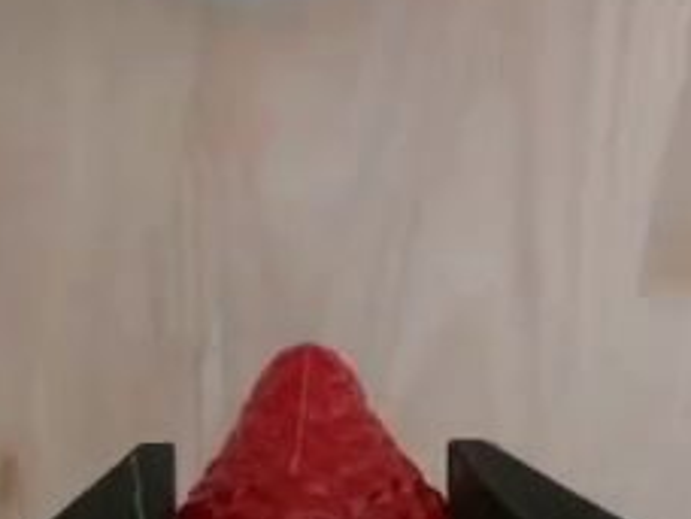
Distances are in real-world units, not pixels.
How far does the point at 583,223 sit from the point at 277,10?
68mm

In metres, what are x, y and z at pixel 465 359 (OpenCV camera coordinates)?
(0.021, 0.018, 0.182)

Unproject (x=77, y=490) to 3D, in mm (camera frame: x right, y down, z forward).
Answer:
(-48, 41, 168)

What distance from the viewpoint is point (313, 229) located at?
6.96 inches

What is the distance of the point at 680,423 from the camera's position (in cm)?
18.9

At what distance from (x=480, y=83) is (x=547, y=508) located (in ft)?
0.363

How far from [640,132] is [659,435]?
0.184 feet

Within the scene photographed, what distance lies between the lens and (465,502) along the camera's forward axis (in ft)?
0.315

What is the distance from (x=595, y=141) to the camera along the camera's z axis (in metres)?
0.187

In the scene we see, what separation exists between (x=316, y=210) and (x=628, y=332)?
2.45 inches

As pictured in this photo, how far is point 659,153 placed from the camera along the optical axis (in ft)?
0.622

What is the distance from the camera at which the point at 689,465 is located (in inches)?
7.46

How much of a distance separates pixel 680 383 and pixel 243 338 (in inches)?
3.23

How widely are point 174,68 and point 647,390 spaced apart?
0.105 metres

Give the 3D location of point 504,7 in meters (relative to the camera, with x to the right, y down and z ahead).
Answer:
(0.028, -0.045, 0.184)

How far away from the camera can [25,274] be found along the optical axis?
167 millimetres

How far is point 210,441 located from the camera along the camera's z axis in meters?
0.173

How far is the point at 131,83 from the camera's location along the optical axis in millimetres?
171
